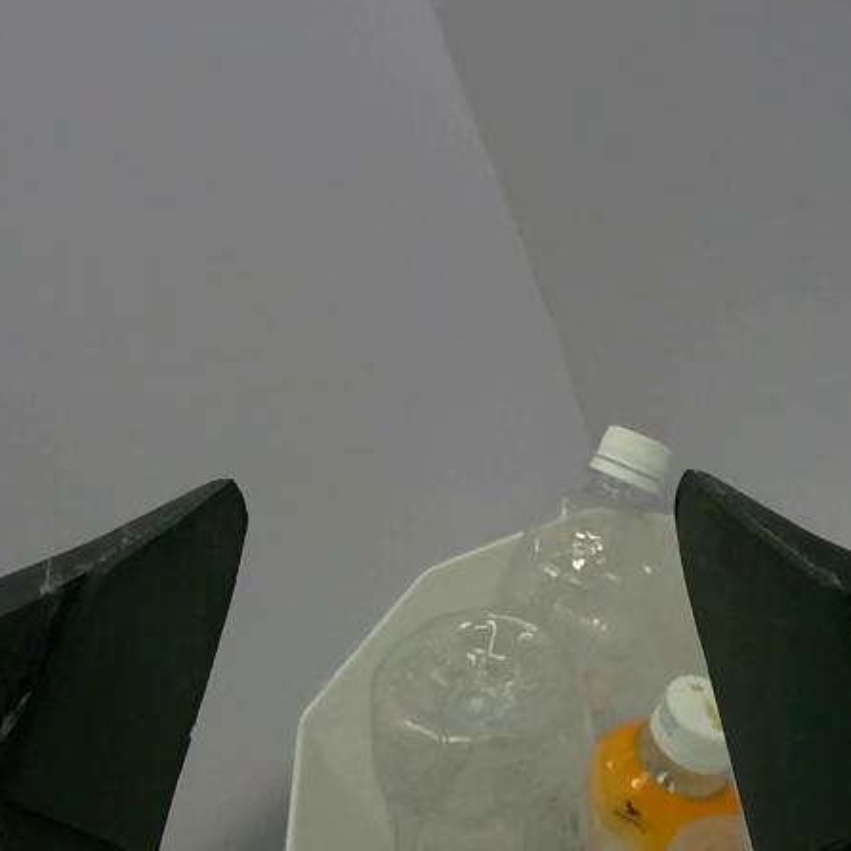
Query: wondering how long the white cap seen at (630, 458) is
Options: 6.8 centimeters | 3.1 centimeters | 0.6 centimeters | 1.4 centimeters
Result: 3.1 centimeters
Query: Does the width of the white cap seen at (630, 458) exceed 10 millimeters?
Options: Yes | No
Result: Yes
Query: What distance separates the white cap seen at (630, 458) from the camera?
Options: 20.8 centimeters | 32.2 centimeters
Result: 32.2 centimeters
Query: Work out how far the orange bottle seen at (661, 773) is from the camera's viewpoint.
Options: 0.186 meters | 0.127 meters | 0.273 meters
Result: 0.273 meters
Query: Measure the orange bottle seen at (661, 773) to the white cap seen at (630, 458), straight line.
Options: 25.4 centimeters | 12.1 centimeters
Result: 12.1 centimeters
